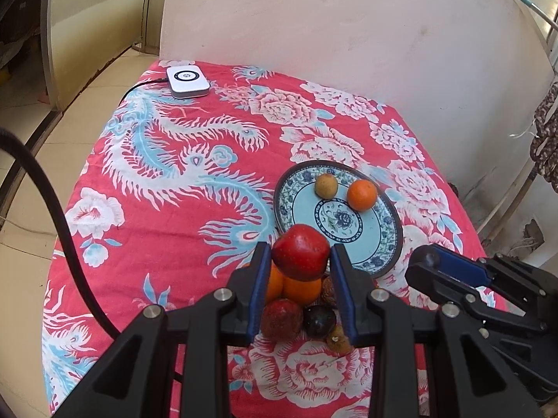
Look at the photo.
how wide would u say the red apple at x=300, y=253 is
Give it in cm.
2.8 cm.

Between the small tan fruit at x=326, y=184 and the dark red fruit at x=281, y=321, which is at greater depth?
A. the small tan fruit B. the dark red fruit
A.

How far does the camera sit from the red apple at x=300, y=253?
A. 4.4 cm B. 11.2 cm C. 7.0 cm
B.

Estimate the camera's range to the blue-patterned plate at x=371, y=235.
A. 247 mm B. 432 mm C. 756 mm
A.

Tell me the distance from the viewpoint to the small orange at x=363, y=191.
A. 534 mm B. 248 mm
B.

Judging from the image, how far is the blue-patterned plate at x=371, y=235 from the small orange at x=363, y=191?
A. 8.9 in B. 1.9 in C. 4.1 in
B.

